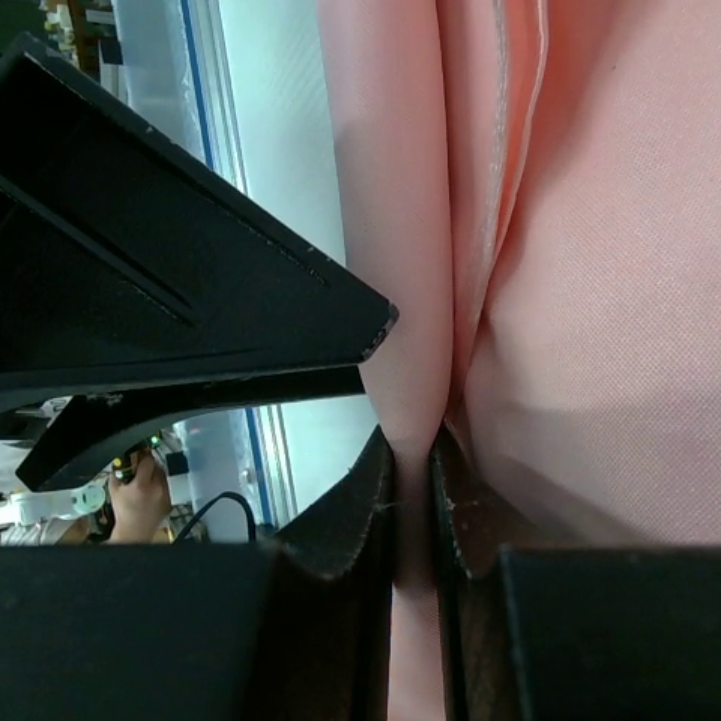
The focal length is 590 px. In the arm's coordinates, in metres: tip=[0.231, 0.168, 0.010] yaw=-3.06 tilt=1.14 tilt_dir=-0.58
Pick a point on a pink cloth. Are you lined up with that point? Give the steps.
Pink cloth: pixel (625, 211)
Where the gripper would land, going straight down: (443, 436)
Offset right in the image ≈ 0.054 m
Offset up in the image ≈ 0.058 m
Image right, in the arm's axes = (cos(yaw), sin(yaw)) = (cos(-3.06), sin(-3.06)) = (-0.997, -0.082)
Image up, in the arm's axes = (-sin(yaw), cos(yaw)) = (0.082, -0.997)
Move = offset right * image right + offset up * image up = 0.054 * (-0.997, -0.082) + 0.058 * (0.082, -0.997) = (-0.049, -0.062) m
New position = tip + move = (0.231, 0.168) + (-0.049, -0.062) = (0.182, 0.106) m
Length of the move = sqrt((-0.049)^2 + (-0.062)^2) = 0.079 m
Lined up (within 0.02 m)? 0.079 >= 0.02, so no
